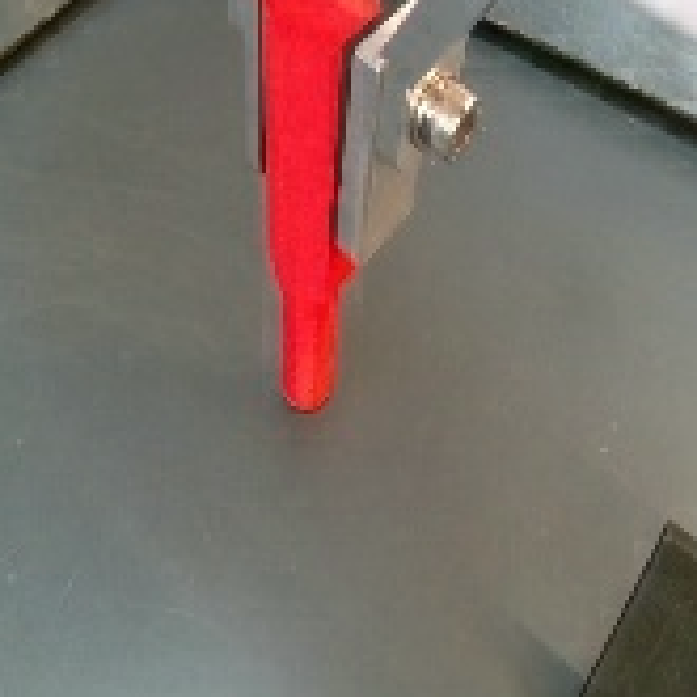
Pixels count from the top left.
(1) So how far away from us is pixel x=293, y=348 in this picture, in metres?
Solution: 0.176 meters
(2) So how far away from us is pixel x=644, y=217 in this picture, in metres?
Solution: 0.239 meters
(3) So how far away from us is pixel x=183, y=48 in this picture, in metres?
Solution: 0.278 meters
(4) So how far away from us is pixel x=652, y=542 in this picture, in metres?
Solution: 0.183 meters
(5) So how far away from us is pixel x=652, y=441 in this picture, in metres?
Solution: 0.198 meters
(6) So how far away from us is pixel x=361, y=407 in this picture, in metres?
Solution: 0.198 meters
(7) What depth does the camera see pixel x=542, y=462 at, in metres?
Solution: 0.193 meters
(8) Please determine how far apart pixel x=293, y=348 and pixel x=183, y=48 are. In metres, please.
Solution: 0.153 meters
